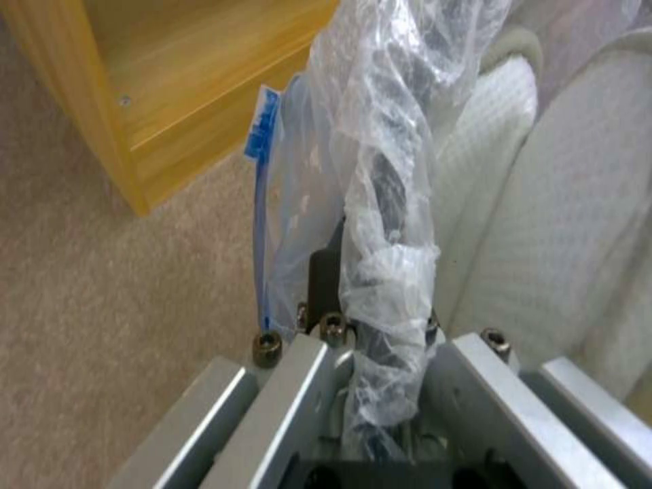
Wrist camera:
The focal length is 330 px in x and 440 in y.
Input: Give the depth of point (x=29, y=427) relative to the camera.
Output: 358 millimeters.
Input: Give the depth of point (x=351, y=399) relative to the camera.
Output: 95 millimeters.
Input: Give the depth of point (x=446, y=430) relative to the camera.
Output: 94 millimeters.
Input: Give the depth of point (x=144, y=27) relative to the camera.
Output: 524 millimeters.
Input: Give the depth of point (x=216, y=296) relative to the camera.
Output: 444 millimeters.
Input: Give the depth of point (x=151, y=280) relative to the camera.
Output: 439 millimeters.
